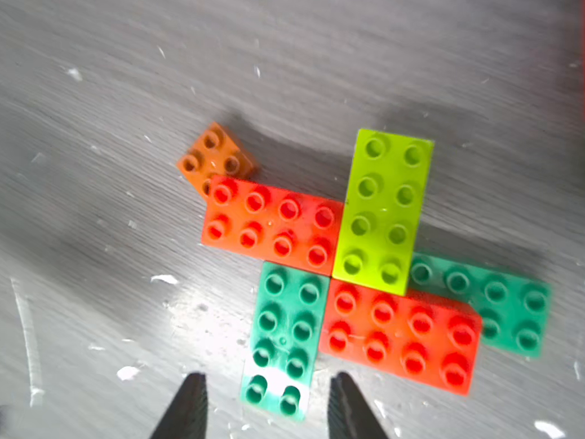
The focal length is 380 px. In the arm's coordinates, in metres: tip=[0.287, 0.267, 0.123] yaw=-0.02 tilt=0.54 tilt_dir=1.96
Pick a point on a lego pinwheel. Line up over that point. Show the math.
Lego pinwheel: at (362, 276)
Where the gripper would land: (316, 302)
Offset right in the picture ~ 0.020 m
Offset up in the picture ~ 0.013 m
Picture right, in the arm's axes = (cos(yaw), sin(yaw)) = (cos(-0.02), sin(-0.02)) = (1.000, -0.020)
Picture up, in the arm's axes = (-sin(yaw), cos(yaw)) = (0.020, 1.000)
Move = offset right * picture right + offset up * picture up = 0.020 * (1.000, -0.020) + 0.013 * (0.020, 1.000) = (0.020, 0.013) m
Goal = tip + move = (0.287, 0.267) + (0.020, 0.013) = (0.307, 0.280) m
Length of the move = sqrt(0.020**2 + 0.013**2) = 0.024 m
Lined up before moving (within 0.02 m)? 0.024 >= 0.02, so no
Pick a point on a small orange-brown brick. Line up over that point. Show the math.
Small orange-brown brick: at (213, 157)
Where the gripper would land: (316, 302)
Offset right in the picture ~ -0.058 m
Offset up in the picture ~ 0.062 m
Picture right, in the arm's axes = (cos(yaw), sin(yaw)) = (cos(-0.02), sin(-0.02)) = (1.000, -0.020)
Picture up, in the arm's axes = (-sin(yaw), cos(yaw)) = (0.020, 1.000)
Move = offset right * picture right + offset up * picture up = -0.058 * (1.000, -0.020) + 0.062 * (0.020, 1.000) = (-0.057, 0.063) m
Goal = tip + move = (0.287, 0.267) + (-0.057, 0.063) = (0.230, 0.330) m
Length of the move = sqrt((-0.057)**2 + 0.063**2) = 0.085 m
Lined up before moving (within 0.02 m)? 0.085 >= 0.02, so no
